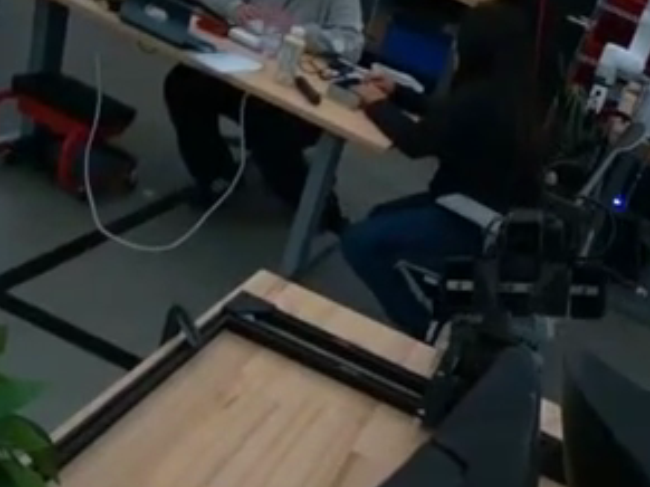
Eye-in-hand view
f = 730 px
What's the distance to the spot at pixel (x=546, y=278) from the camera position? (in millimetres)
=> The camera is 752 mm from the spot at pixel (x=546, y=278).
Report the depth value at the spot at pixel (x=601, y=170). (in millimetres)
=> I'd estimate 2418 mm.
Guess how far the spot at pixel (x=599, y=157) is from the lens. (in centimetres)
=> It's 245.4 cm away.
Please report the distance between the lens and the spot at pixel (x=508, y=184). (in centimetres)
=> The camera is 217.7 cm from the spot at pixel (x=508, y=184).
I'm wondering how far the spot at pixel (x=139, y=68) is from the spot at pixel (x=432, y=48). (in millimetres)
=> I get 1719 mm.
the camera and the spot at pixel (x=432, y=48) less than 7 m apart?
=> Yes.
